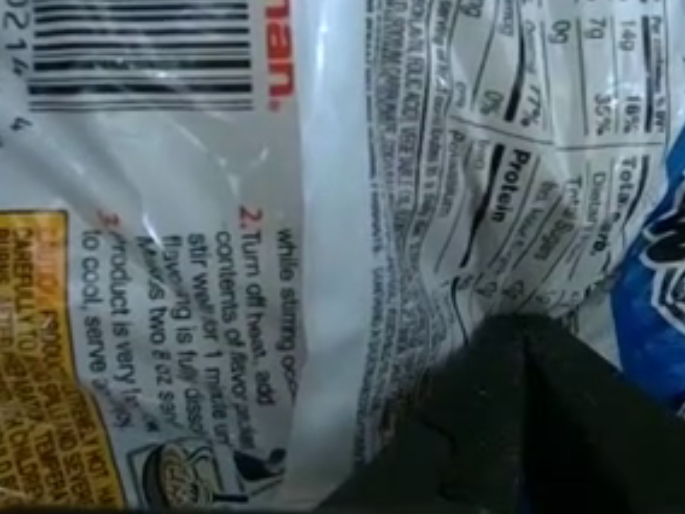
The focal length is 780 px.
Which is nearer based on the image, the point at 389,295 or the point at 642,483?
the point at 642,483

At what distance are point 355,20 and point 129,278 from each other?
0.126 ft

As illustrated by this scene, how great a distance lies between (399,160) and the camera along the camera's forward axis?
93 millimetres

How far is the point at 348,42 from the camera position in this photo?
89 millimetres

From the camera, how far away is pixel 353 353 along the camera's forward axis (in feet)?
0.305

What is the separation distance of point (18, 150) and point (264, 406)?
0.039 metres

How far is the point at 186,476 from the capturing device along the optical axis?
9.5cm

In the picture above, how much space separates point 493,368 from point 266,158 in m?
0.034

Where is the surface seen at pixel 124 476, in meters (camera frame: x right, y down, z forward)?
(-0.025, 0.025, 0.095)

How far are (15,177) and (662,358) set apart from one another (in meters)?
0.085

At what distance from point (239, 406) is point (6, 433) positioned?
0.084ft

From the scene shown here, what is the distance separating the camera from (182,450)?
94 millimetres

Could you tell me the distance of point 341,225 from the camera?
91 millimetres

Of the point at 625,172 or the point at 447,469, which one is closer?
the point at 447,469

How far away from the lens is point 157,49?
0.280 feet

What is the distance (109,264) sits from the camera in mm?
88

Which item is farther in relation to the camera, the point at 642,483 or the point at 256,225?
the point at 256,225

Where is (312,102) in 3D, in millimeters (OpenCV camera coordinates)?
(-3, -18, 89)

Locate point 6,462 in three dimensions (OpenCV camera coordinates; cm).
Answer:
(-3.7, 2.3, 9.4)

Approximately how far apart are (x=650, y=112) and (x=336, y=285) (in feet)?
0.161

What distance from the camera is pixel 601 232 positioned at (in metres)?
0.102
